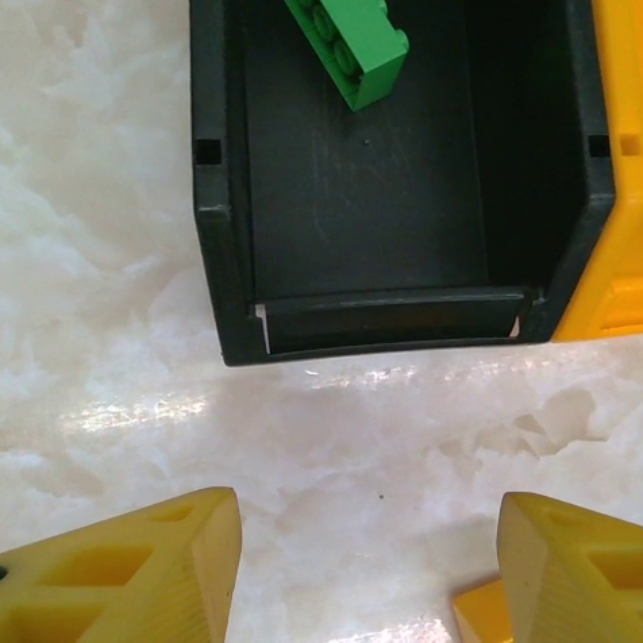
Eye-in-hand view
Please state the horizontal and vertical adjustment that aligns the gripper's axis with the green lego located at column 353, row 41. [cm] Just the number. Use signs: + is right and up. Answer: -0.6, 8.0
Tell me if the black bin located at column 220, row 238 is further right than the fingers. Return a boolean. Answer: False
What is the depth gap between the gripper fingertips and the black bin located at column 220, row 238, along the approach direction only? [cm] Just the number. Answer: 7.0
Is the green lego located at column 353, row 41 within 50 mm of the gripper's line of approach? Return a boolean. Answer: False
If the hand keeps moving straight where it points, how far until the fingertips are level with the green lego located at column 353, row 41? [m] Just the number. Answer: 0.149
